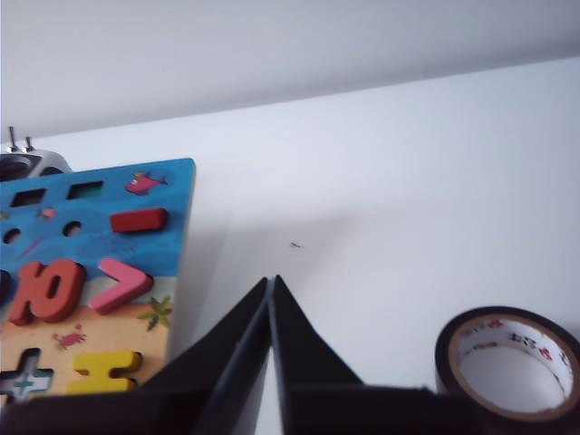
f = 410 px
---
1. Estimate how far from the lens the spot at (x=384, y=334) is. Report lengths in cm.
Around 22.5 cm.
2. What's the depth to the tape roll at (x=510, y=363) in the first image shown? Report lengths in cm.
Around 19.8 cm.
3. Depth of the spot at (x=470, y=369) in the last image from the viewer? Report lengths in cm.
Around 19.9 cm.
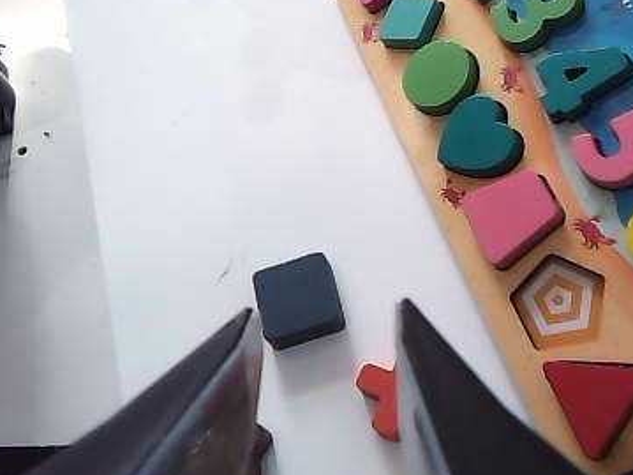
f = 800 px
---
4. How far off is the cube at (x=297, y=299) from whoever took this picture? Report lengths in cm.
Around 33.1 cm.
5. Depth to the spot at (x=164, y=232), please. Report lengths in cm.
Around 37.9 cm.
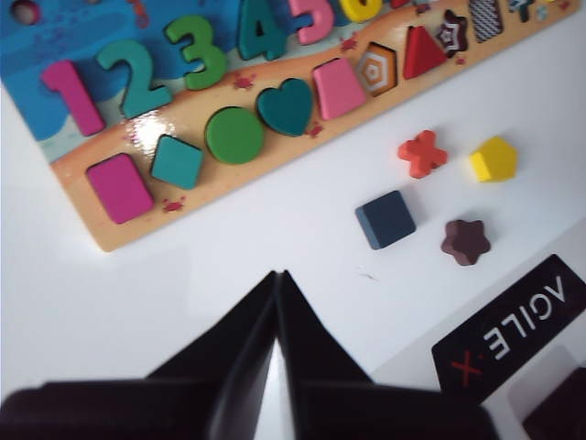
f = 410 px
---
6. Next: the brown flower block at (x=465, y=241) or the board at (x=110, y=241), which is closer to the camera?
The board.
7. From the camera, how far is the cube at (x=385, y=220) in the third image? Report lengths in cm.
Around 28.0 cm.
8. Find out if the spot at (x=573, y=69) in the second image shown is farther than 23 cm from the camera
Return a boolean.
True
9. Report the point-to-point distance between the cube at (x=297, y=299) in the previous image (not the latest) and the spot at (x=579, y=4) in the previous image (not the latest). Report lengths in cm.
Around 17.0 cm.
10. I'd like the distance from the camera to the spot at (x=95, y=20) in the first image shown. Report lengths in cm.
Around 51.4 cm.
